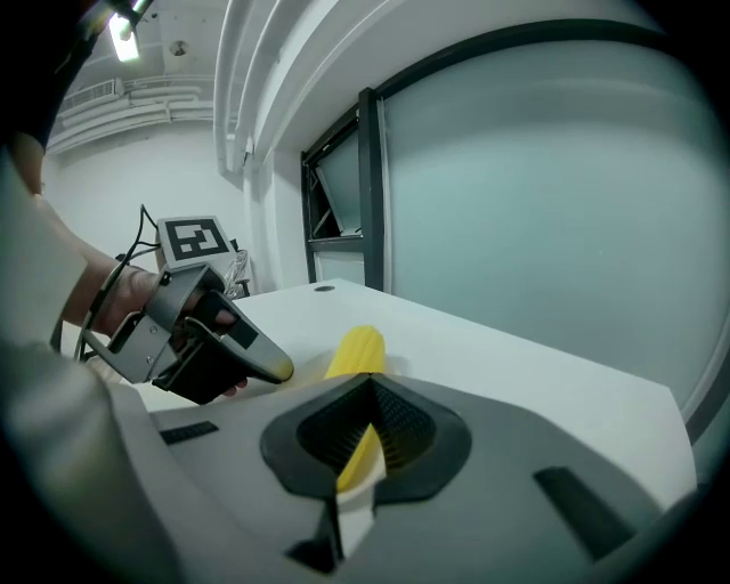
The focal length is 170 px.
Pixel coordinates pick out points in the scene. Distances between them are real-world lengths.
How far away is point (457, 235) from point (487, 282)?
22.5 centimetres

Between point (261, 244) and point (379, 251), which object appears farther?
point (261, 244)

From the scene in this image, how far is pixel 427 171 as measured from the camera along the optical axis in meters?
0.662

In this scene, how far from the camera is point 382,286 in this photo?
39.52 inches

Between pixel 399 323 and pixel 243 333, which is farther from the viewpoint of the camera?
pixel 399 323

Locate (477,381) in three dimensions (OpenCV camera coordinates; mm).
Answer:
(126, 104, 163)

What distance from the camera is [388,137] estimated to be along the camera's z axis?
2.429ft

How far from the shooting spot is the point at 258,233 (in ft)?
5.689

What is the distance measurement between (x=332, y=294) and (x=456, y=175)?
66.8cm

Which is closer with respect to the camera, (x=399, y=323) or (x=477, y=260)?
(x=399, y=323)

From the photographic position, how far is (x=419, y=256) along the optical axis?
825 mm

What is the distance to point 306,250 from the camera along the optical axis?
1.552 meters

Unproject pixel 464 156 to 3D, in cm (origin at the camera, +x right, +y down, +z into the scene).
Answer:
(38.3, -52.1, 51.8)

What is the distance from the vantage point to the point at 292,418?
5.7cm

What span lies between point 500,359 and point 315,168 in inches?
71.74

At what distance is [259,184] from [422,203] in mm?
1909

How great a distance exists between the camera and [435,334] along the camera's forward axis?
0.257m

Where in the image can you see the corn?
(356,348)
